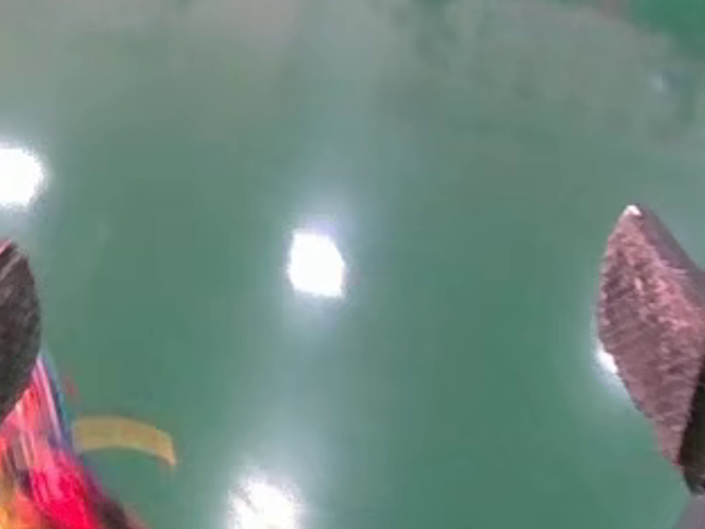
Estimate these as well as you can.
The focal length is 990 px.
So how far away from us is the spot at pixel (170,148) in this picture?
[a] 3.79 m
[b] 2.32 m
Answer:
[b] 2.32 m
Does the gap between the lens and the spot at pixel (123,380) exceed 3 m?
[a] No
[b] Yes
Answer:
[a] No
How far apart are the spot at pixel (527,263) and the spot at pixel (371,12) in real space, point to point?
[a] 6.88 m
[b] 3.91 m
[c] 1.26 m
[d] 2.22 m
Answer:
[c] 1.26 m
Give me the direct distance from the spot at pixel (349,288) to the spot at pixel (170,148).
[a] 0.60 m
[b] 1.78 m
[c] 1.03 m
[d] 3.07 m
Answer:
[a] 0.60 m
Kindly provide the distance between the spot at pixel (123,380) and the spot at pixel (394,3).
[a] 7.56 m
[b] 1.95 m
[c] 14.89 m
[d] 3.84 m
Answer:
[b] 1.95 m
